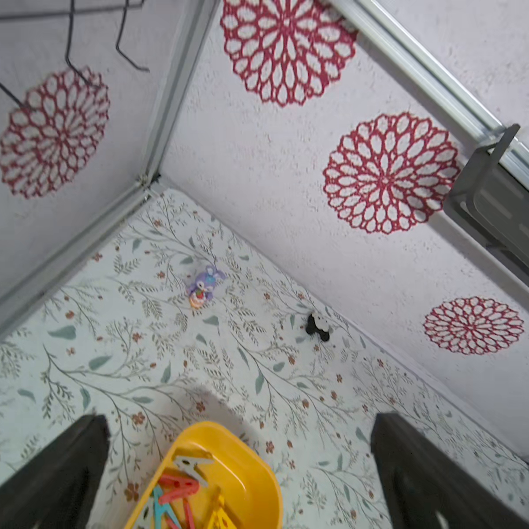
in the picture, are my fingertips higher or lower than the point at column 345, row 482 higher
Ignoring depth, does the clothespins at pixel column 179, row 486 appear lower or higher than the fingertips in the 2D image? lower
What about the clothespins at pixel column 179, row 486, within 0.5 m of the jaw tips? yes
